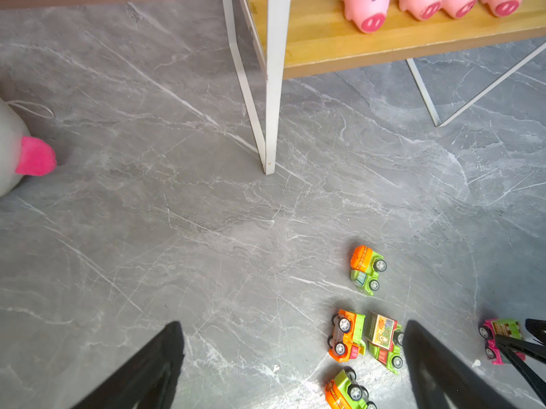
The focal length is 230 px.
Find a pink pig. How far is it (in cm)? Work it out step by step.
Location: (368, 19)
Opposite edges: (345, 16), (385, 16)
Apparent span = 385 - 345 = 40 px
True span ≈ 2.9 cm
Distance = focal length · true span / apparent span = 230 · 2.9 / 40 = 16.7 cm
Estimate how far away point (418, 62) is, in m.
0.40
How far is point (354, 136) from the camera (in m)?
0.34
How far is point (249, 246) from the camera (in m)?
0.28
